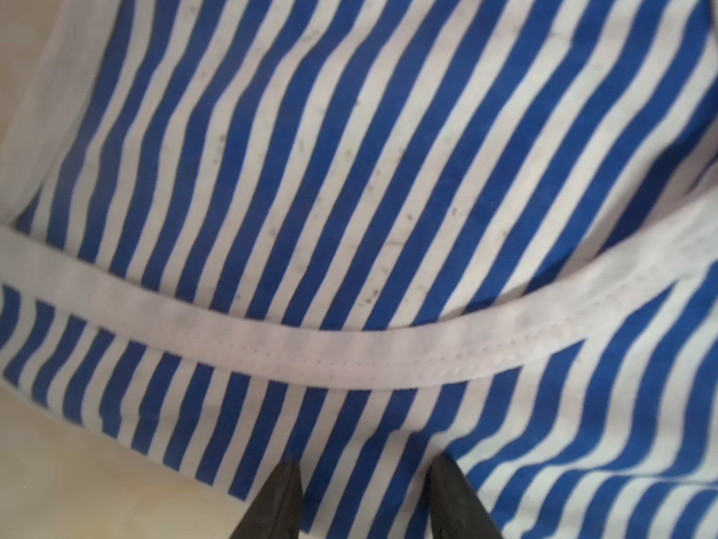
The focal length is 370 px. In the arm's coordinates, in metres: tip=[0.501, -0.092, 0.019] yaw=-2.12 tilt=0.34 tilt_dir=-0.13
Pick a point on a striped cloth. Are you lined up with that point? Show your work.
Striped cloth: at (357, 226)
Where the gripper would land: (358, 487)
Offset right in the image ≈ 0.001 m
Offset up in the image ≈ 0.062 m
Image right, in the arm's axes = (cos(yaw), sin(yaw)) = (cos(-2.12), sin(-2.12)) = (-0.522, -0.853)
Image up, in the arm's axes = (-sin(yaw), cos(yaw)) = (0.853, -0.522)
Move = offset right × image right + offset up × image up = 0.001 × (-0.522, -0.853) + 0.062 × (0.853, -0.522) = (0.052, -0.033) m
Goal = tip + move = (0.501, -0.092) + (0.052, -0.033) = (0.553, -0.125) m
Length of the move = √(0.052² + (-0.033)²) = 0.062 m
Lined up (within 0.02 m)? 0.062 ≥ 0.02, so no
